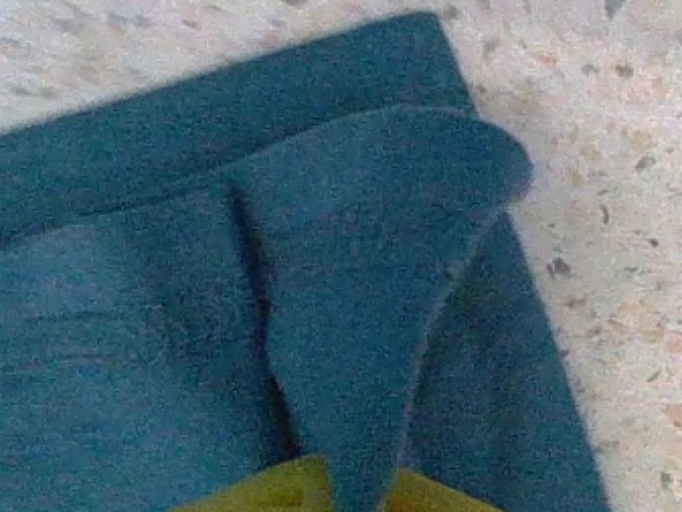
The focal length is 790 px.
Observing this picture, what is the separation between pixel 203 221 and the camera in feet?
0.414

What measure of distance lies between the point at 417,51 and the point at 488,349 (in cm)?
4.7

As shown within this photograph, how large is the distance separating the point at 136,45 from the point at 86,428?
64 mm

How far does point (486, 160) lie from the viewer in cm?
11.6

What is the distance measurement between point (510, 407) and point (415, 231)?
3.2 cm

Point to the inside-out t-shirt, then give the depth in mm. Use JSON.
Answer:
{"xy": [51, 379], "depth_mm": 133}

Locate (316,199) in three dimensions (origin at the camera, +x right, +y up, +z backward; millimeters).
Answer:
(-4, 9, -122)

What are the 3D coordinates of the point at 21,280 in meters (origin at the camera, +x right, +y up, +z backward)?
(-0.053, -0.004, -0.131)

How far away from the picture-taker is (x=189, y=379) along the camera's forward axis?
0.129m

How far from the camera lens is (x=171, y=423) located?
13.0cm

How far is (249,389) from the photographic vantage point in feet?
0.420

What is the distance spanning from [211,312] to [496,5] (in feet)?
0.215

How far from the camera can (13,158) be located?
0.132m

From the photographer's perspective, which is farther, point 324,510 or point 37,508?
point 37,508

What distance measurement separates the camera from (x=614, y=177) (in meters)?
0.119

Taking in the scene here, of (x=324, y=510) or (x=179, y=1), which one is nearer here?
(x=324, y=510)

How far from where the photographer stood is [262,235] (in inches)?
4.96
